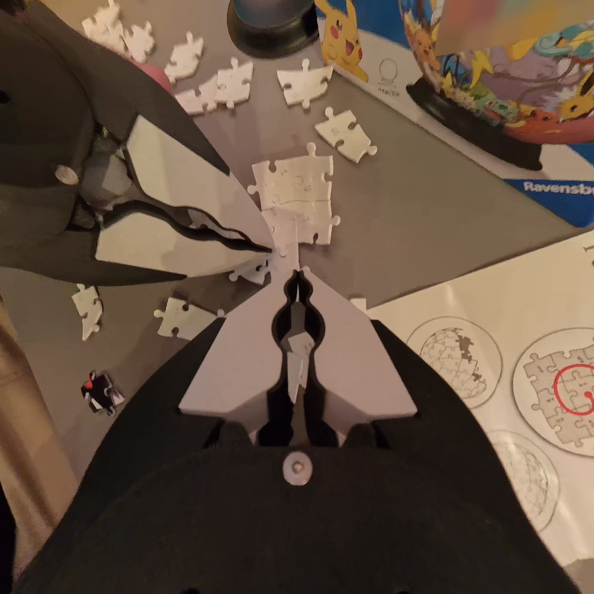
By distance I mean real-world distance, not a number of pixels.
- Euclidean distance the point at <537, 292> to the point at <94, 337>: 306 mm
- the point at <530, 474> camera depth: 129 mm
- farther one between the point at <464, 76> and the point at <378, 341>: The point at <464, 76>
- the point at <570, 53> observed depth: 85 mm
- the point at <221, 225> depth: 133 mm
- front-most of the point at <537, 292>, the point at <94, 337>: The point at <537, 292>
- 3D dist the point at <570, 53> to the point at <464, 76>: 39 mm
